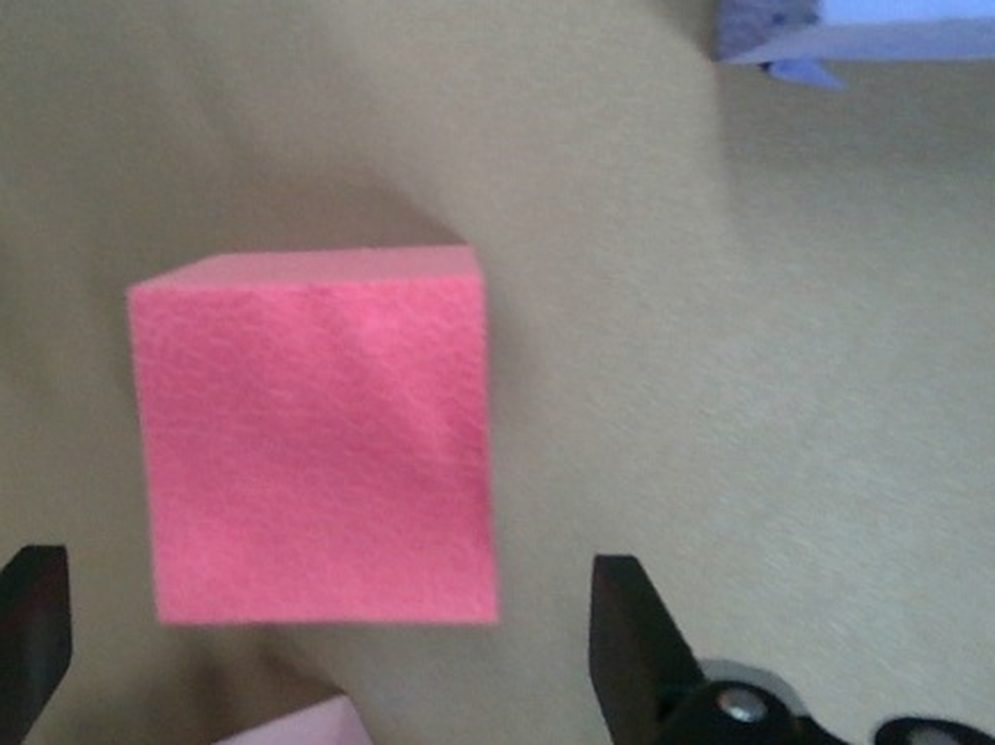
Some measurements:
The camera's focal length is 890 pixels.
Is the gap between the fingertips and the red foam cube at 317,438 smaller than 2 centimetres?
no
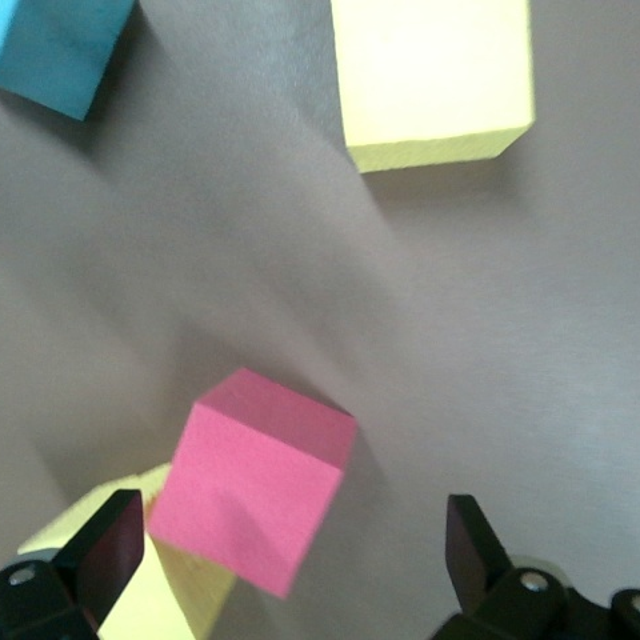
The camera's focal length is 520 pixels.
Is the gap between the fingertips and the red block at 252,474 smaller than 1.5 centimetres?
no
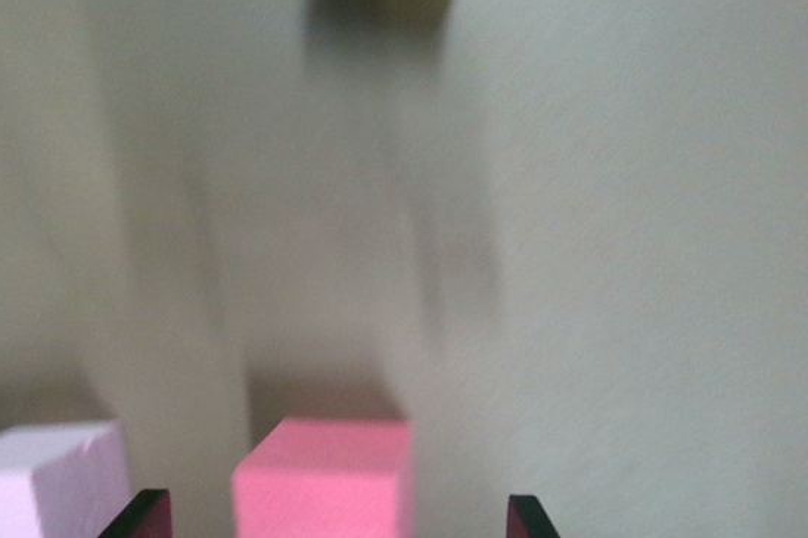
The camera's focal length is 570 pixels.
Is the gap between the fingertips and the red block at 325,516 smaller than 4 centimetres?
yes
